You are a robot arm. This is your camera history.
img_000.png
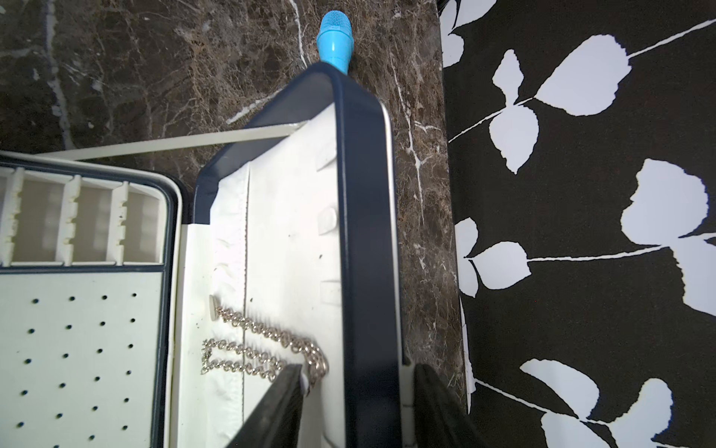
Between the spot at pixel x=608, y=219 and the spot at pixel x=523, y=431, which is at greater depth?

spot at pixel x=523, y=431

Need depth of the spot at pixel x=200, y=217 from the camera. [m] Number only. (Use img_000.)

0.193

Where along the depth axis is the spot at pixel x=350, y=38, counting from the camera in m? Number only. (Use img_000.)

0.331

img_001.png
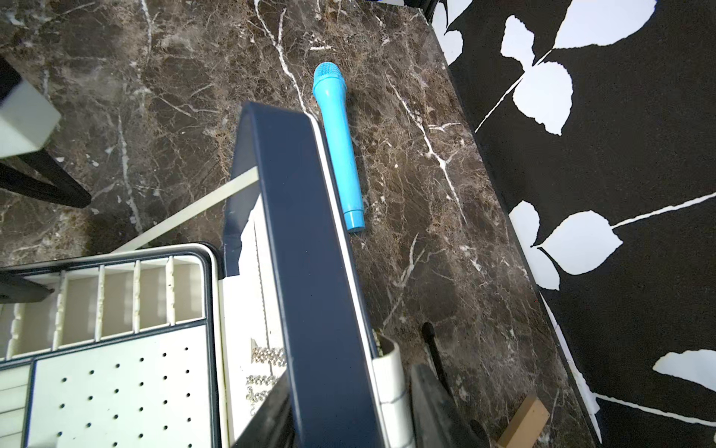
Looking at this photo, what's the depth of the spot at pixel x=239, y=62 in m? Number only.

0.381

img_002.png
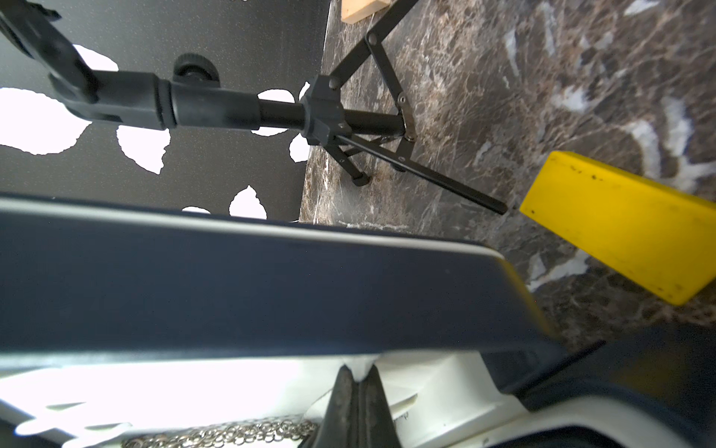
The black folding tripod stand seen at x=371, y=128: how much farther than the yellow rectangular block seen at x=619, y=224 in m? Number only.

0.083

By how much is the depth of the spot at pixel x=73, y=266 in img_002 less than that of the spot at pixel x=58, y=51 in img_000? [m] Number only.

0.170

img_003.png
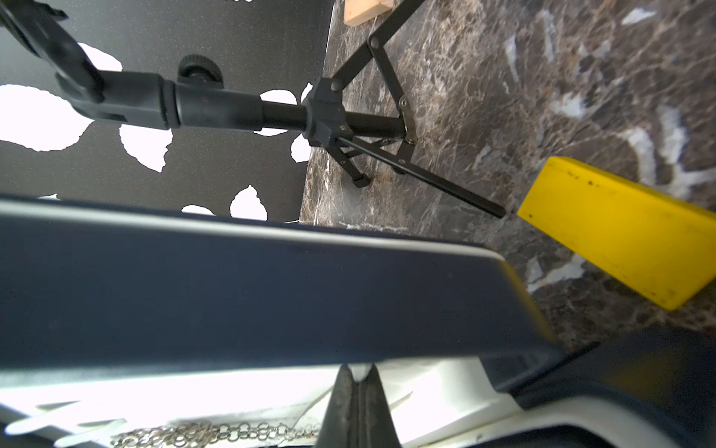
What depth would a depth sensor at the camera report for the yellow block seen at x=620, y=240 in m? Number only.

0.093

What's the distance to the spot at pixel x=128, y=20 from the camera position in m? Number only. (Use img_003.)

0.285

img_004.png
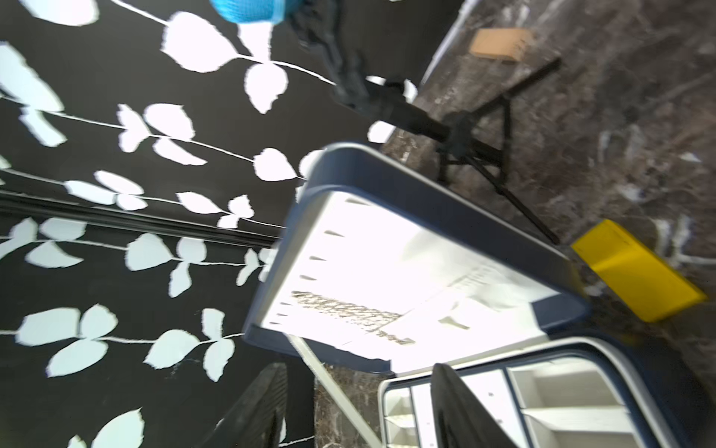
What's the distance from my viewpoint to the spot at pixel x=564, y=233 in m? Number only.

0.210

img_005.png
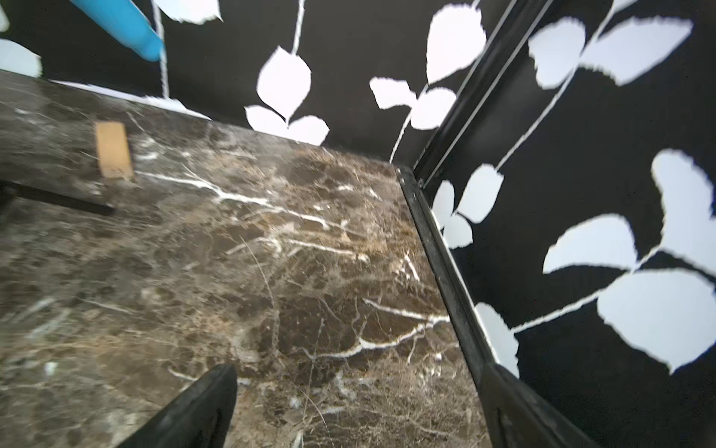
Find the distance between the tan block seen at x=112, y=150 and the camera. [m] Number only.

0.274

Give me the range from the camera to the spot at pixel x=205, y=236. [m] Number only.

0.267

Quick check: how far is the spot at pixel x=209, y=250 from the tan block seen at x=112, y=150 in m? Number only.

0.154

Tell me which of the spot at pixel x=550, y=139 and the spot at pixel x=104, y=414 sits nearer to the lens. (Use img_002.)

spot at pixel x=104, y=414

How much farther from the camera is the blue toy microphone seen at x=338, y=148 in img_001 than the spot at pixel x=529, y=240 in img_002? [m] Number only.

0.203

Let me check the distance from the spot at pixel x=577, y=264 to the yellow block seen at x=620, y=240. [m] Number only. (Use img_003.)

0.026

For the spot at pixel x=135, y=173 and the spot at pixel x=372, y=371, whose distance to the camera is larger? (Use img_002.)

spot at pixel x=135, y=173

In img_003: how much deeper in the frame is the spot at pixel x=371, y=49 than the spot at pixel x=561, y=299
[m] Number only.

0.040

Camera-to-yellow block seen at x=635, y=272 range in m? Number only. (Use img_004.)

0.160

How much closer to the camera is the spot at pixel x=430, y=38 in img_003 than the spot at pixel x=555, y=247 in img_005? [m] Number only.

0.131

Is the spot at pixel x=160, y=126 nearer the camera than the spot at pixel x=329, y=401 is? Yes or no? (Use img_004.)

Yes

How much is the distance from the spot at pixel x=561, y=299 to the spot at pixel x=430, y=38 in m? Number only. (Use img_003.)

0.178

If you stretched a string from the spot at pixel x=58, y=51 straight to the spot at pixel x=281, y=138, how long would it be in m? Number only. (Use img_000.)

0.243

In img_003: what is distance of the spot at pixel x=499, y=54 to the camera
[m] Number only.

0.140

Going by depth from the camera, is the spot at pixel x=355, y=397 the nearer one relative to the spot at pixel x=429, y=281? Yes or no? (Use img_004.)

No

